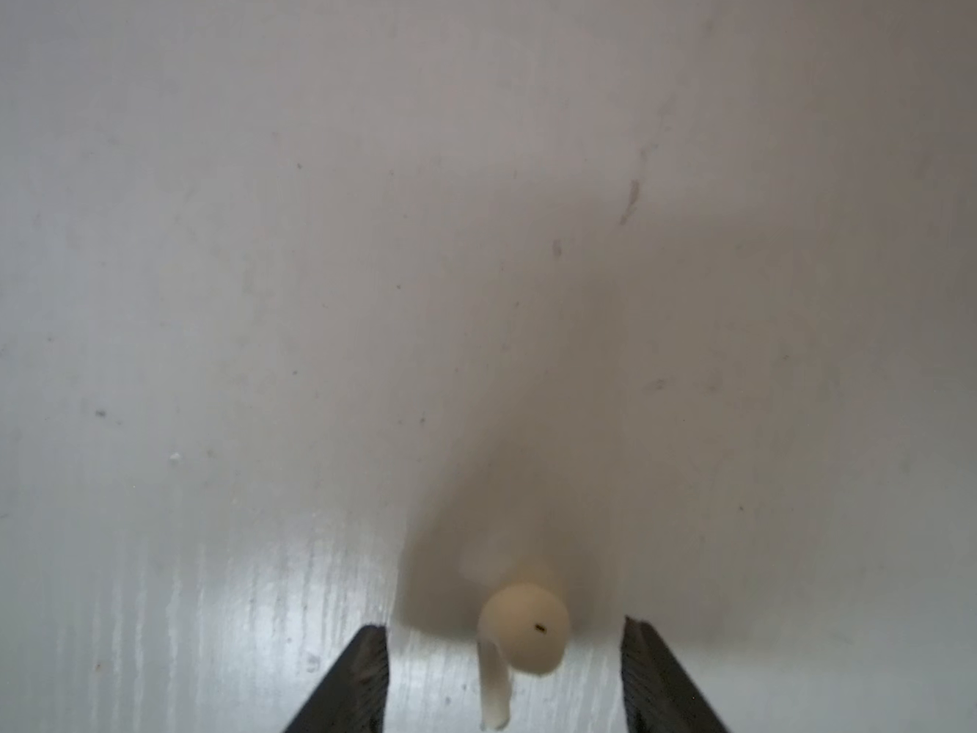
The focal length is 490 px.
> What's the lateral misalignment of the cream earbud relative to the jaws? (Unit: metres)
0.005 meters right
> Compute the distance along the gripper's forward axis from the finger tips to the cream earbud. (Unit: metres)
0.008 meters
